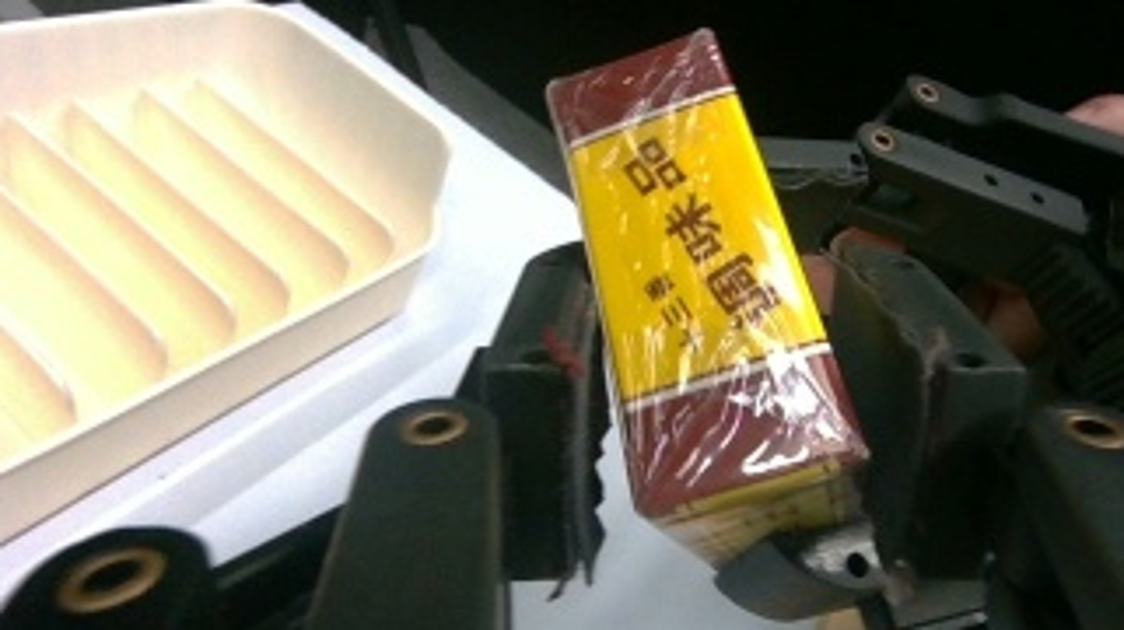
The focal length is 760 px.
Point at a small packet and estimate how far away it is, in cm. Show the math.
Position in the image: (744, 442)
Opposite edges: (608, 332), (800, 265)
Size in the image = sqrt((800 - 608)^2 + (332 - 265)^2) = 203 px
Physical size: about 2.2 cm
Distance from the camera = focal length * physical size / size in the image = 760 * 2.2 / 203 = 8.2 cm
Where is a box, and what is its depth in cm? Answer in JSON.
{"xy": [176, 173], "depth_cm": 31.4}
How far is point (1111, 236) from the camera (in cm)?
15.2
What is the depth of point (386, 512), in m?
0.06
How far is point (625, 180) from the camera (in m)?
0.09
